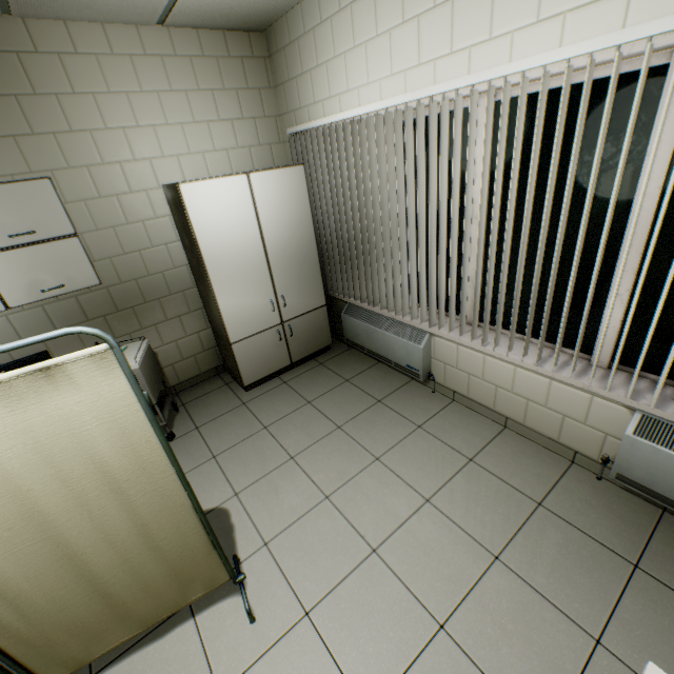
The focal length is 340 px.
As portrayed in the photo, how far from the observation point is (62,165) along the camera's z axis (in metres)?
2.74

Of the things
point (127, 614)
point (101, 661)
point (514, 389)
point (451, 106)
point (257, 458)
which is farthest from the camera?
point (257, 458)

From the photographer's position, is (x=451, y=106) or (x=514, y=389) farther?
(x=514, y=389)

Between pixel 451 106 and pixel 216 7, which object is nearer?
pixel 451 106

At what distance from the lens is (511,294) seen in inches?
99.1

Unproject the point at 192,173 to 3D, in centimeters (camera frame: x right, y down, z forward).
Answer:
(-142, -161, 331)

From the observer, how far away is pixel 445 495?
7.66ft

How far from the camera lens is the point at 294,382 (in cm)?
376

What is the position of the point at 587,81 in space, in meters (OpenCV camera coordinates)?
(1.15, -1.18, 1.55)

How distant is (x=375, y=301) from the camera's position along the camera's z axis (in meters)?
3.40

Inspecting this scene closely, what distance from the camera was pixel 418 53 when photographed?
2195mm

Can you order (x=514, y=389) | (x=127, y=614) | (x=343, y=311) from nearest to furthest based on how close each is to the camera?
(x=127, y=614) → (x=514, y=389) → (x=343, y=311)

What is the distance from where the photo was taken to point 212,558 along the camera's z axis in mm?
1765

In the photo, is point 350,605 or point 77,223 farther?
point 77,223

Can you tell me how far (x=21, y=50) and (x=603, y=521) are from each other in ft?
16.6

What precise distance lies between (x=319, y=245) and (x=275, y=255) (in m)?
0.66

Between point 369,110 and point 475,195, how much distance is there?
1.03 meters

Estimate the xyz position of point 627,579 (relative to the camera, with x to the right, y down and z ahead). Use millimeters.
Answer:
(1533, 1282, 1780)

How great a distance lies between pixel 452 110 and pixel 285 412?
2839 mm

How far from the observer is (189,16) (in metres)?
2.73

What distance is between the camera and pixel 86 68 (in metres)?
2.65

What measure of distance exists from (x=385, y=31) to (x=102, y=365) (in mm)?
2734

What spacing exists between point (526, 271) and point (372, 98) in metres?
1.76
